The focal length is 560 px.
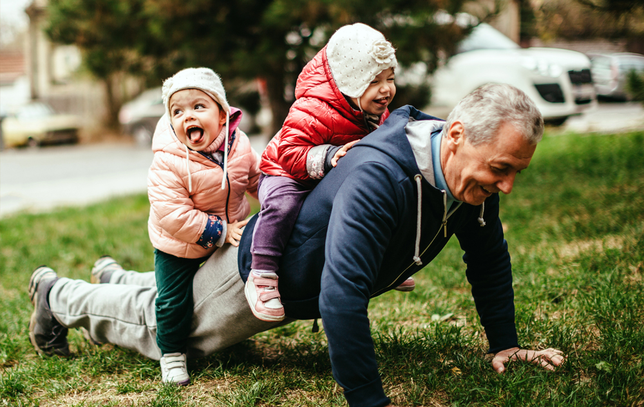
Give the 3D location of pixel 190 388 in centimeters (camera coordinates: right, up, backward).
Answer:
(-58, -81, -248)

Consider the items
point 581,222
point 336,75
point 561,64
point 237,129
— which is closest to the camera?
point 336,75

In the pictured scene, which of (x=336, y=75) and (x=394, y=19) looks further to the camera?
(x=394, y=19)

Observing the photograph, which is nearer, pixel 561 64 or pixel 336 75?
pixel 336 75

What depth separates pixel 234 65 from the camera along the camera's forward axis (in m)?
5.45

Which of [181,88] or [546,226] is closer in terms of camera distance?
[181,88]

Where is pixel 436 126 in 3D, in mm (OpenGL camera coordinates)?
(408, 272, -2002)

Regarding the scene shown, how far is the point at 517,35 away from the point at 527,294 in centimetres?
1407

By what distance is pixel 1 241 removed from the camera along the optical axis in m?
5.51

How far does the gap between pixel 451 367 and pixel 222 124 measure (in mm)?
1444

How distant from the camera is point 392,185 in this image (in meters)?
1.84

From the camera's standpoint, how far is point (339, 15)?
454 cm

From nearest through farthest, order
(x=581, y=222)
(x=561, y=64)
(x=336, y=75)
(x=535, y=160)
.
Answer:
(x=336, y=75) → (x=581, y=222) → (x=535, y=160) → (x=561, y=64)

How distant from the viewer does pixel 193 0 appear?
5.09 meters

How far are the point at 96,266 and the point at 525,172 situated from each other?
4981 millimetres

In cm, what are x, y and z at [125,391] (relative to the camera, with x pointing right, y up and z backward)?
(-87, -83, -251)

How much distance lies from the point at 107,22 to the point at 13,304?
11.4ft

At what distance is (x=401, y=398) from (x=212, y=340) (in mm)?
875

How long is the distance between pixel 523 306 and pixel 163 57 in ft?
15.9

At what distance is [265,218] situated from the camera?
2119 mm

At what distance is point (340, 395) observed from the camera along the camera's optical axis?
2.27m

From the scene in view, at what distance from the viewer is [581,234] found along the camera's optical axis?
13.4 feet

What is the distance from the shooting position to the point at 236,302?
238cm
